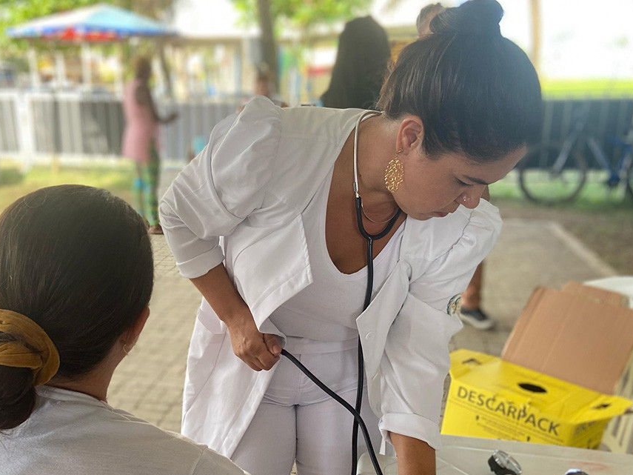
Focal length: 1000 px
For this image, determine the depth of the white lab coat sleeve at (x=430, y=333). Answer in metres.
1.417 metres.
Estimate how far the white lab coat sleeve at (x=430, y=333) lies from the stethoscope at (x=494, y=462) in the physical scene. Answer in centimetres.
They're about 20.1 centimetres apart.
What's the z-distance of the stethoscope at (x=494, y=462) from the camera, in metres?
Maybe 1.405 metres.
